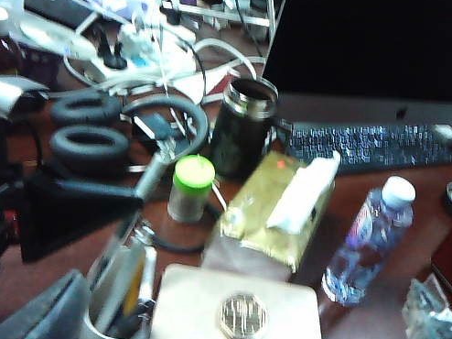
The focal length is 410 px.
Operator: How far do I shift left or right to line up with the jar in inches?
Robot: 4.5 in to the left
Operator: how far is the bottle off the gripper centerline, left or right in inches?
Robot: 4.1 in to the right
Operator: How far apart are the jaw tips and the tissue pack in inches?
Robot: About 15.8 in
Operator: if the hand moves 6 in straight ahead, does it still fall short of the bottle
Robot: Yes
